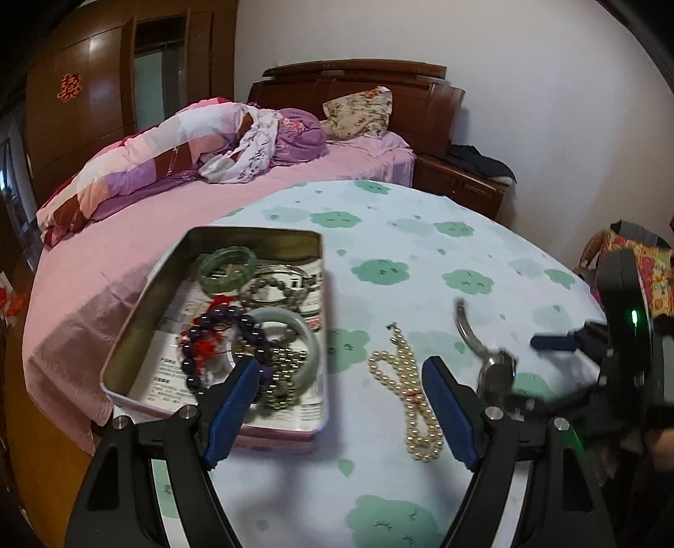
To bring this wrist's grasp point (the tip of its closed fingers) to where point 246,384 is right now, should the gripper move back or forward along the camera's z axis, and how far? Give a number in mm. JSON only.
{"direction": "back", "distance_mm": 36}

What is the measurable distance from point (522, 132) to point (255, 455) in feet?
5.786

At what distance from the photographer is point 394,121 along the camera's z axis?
1.295 metres

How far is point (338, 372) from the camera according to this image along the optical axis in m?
0.192

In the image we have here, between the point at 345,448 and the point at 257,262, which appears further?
the point at 257,262

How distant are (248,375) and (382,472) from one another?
11.0cm

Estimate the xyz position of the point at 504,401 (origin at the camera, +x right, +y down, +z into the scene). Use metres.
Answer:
(0.118, 0.080, 0.146)

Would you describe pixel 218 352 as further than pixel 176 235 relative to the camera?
No

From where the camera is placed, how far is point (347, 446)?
5.84 inches

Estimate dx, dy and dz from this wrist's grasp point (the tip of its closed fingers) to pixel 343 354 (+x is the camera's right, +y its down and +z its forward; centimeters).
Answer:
(0.3, 1.7, 7.3)

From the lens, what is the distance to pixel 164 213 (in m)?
0.660

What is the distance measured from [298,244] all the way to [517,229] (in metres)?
1.662

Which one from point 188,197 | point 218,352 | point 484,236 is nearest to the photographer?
point 218,352

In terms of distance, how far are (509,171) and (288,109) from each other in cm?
124.0

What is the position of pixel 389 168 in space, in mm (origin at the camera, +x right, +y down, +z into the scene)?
(240, -581, 1124)

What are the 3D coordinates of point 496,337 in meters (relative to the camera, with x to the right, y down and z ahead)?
(0.155, 0.046, 0.219)

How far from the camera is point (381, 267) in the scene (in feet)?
0.940

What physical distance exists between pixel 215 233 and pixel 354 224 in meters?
0.183

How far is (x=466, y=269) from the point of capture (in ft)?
0.961

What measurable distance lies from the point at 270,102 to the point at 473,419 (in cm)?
254.5

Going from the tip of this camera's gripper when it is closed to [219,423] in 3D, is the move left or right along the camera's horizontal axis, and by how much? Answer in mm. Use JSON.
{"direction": "left", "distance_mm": 38}

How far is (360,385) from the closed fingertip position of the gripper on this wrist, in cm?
6.6

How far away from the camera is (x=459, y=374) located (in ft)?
0.628

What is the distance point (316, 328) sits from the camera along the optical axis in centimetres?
21.4

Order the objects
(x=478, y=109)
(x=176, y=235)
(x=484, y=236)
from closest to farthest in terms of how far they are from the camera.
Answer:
1. (x=484, y=236)
2. (x=176, y=235)
3. (x=478, y=109)

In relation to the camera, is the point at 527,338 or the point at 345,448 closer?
the point at 345,448

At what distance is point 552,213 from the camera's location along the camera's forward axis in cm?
114.2
